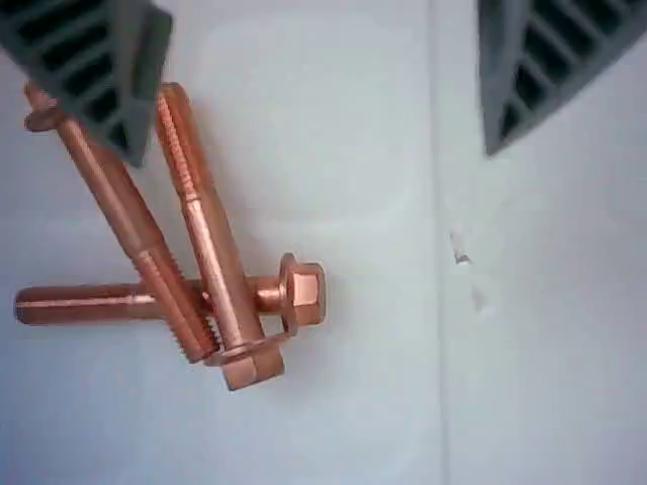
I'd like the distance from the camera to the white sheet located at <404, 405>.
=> 24.2 cm.
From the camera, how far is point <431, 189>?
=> 26.0 cm.
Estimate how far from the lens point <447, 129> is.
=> 26.0 cm.
